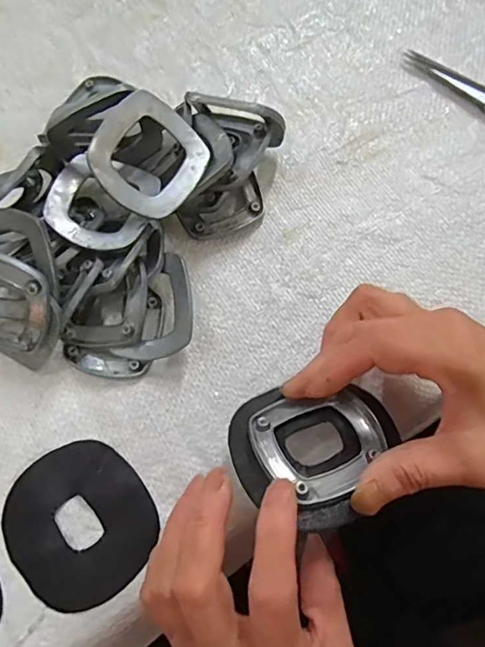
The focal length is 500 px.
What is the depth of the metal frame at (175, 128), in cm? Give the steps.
Opposite edges: (104, 115), (187, 198)
True size ≈ 6.4 cm
Size in the image = √((187 - 104)² + (198 - 115)²) = 117 px
Distance = focal length · true size / size in the image = 500 · 6.4 / 117 = 27.4 cm
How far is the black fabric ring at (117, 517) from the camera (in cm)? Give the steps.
Opposite edges: (36, 460), (123, 589)
True size ≈ 8.5 cm
Size in the image = √((123 - 36)² + (589 - 460)²) = 156 px
Distance = focal length · true size / size in the image = 500 · 8.5 / 156 = 27.2 cm
